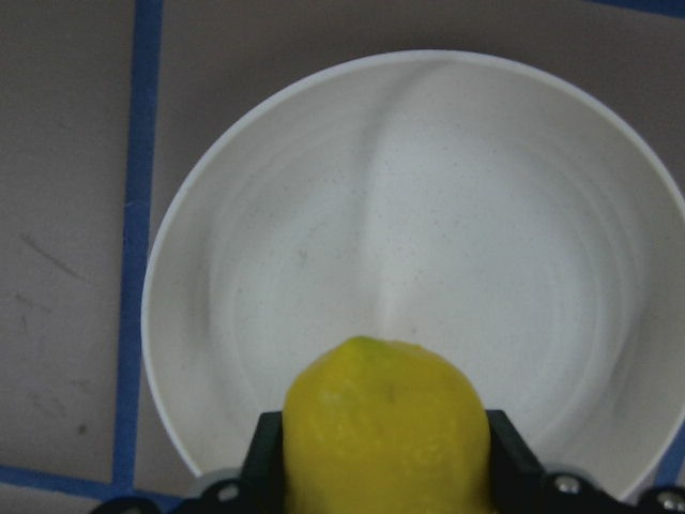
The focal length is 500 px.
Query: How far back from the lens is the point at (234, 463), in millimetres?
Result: about 199 mm
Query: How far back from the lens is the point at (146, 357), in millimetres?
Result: about 177 mm
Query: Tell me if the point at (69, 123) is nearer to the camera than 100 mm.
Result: no
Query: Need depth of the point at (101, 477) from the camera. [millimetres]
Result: about 223 mm
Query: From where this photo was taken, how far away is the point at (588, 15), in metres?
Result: about 0.172 m
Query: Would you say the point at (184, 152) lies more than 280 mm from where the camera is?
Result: no
